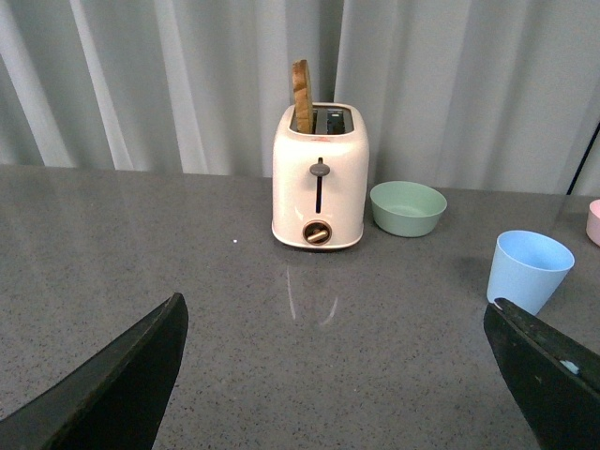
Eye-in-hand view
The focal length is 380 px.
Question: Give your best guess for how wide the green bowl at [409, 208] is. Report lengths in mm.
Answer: 117 millimetres

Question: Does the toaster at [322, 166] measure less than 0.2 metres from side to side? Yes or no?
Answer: yes

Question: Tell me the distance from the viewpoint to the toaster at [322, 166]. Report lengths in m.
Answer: 0.451 metres

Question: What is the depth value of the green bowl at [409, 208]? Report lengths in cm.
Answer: 65.2 centimetres

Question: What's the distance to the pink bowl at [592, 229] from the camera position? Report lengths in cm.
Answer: 57.6 centimetres

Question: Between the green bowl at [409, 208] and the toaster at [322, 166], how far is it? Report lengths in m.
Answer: 0.262 metres

